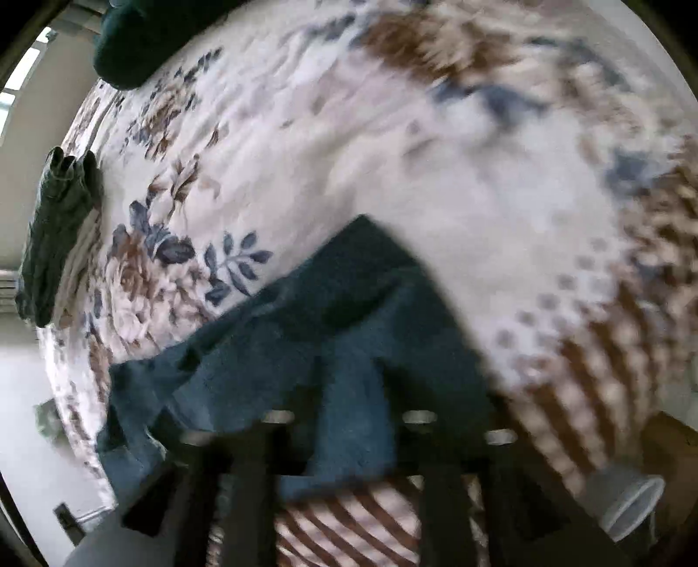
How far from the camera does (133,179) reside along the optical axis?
0.500 feet

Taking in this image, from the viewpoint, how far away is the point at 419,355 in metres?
0.106

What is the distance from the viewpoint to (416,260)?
0.109 metres

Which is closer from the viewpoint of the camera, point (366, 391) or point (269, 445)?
point (269, 445)

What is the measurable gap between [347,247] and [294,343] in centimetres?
4.9

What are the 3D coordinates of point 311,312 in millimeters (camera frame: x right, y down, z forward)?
(-16, 9, 120)

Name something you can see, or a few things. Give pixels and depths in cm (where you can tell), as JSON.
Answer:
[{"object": "clear plastic cup", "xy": [633, 502]}, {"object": "denim", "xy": [340, 332], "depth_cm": 11.7}]

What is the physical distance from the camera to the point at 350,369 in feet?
0.371

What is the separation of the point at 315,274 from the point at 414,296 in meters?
0.045

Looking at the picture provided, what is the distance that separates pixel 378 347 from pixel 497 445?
64mm

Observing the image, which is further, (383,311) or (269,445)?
(383,311)

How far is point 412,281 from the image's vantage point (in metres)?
0.110

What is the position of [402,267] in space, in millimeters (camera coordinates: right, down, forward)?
(23, -11, 112)

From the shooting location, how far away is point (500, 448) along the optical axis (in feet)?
0.188

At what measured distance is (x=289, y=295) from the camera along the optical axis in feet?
0.400

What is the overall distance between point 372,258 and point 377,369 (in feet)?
0.155

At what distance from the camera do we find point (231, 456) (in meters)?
0.062

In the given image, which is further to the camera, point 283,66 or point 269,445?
point 283,66
